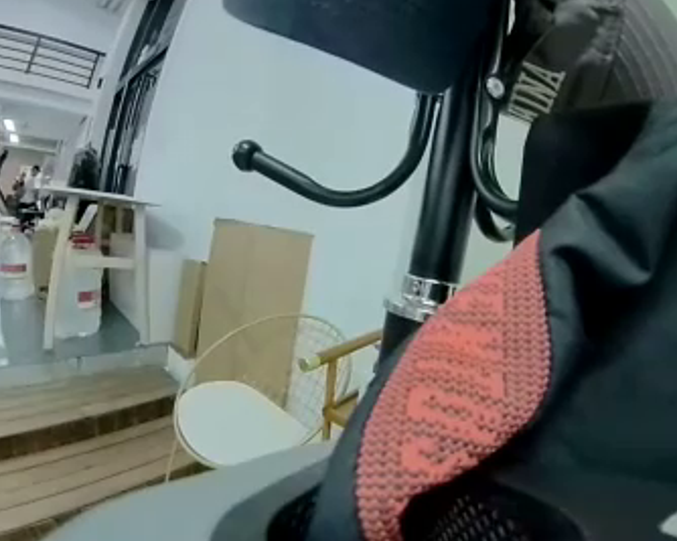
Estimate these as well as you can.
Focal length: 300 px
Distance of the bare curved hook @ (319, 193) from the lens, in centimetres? 19.0 centimetres
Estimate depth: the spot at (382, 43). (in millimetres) 99 millimetres
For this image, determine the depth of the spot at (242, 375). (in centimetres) 127.0 centimetres
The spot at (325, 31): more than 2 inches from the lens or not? yes
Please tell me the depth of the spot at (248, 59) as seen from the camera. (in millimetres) 1435 millimetres
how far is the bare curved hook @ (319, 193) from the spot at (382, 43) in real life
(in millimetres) 101 millimetres
